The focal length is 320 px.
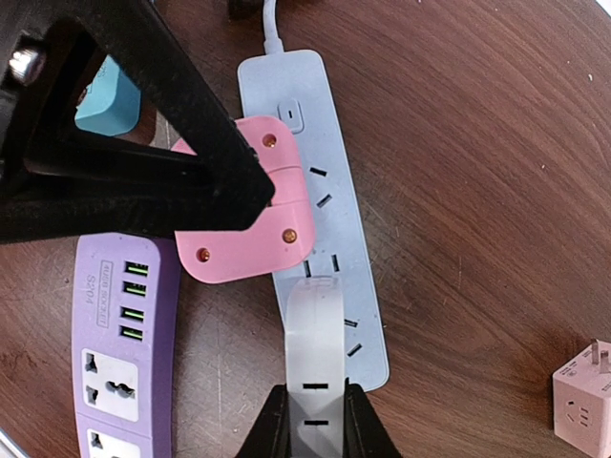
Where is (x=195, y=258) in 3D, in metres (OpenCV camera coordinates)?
(-0.046, 0.012, 0.123)

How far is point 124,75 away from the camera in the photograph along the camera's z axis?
146 mm

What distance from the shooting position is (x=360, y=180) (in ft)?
0.573

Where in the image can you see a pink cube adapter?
[585,402]

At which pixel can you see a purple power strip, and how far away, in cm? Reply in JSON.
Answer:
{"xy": [118, 354], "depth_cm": 12.9}

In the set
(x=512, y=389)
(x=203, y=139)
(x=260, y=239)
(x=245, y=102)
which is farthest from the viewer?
(x=512, y=389)

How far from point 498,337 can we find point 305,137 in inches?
6.60

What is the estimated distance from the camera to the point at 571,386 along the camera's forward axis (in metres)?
0.151

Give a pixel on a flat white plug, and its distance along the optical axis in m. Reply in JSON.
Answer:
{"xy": [314, 333], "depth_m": 0.085}

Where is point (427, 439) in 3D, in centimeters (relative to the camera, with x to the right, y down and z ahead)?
(7.4, 13.5, 16.6)

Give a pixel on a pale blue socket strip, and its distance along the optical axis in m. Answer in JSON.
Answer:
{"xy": [329, 219], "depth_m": 0.143}

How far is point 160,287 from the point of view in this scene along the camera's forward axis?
0.137m

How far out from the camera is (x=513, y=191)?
0.596 feet

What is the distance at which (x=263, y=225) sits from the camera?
0.412 feet

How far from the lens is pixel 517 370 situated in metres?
0.173

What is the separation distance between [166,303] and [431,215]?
0.490 feet

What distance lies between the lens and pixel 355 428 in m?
0.067

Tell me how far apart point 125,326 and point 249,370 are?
70 mm

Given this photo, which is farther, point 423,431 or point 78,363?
point 423,431

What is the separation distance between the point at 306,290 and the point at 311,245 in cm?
3.4

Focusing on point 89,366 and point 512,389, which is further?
point 512,389
